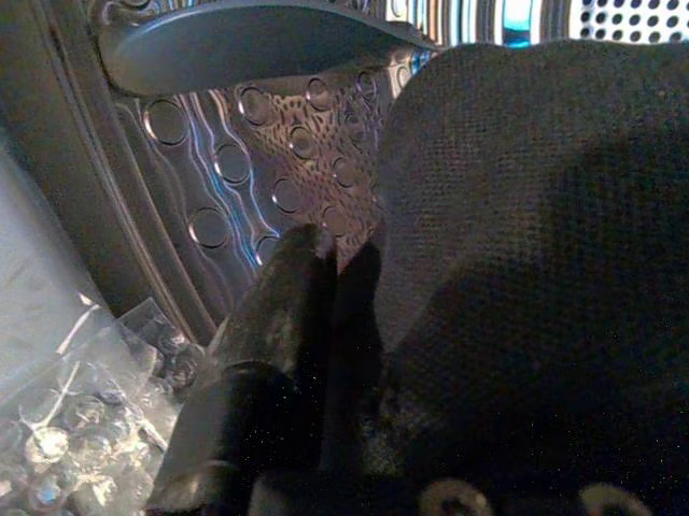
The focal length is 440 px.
What distance separates pixel 172,87 from pixel 32,419 (inches)?
Answer: Approximately 6.5in
What is the true 3D distance from the dark knitted cloth at 517,215 to pixel 33,323 (inches)?
Answer: Approximately 5.4in
Please tell me the depth of pixel 33,323 as seen from the camera. Report lengths in inches.
Answer: Approximately 5.1in
Compare the depth of the dark knitted cloth at 517,215 and pixel 32,419. Which is farther?
Answer: Pixel 32,419
Give the depth of pixel 100,46 relative to the camera. Report lengths in inches.
Answer: Approximately 7.4in
Distance of pixel 141,130 from the lens (inches)?
Answer: Approximately 8.3in
Farther one, pixel 434,173 or pixel 172,87?
Answer: Pixel 172,87
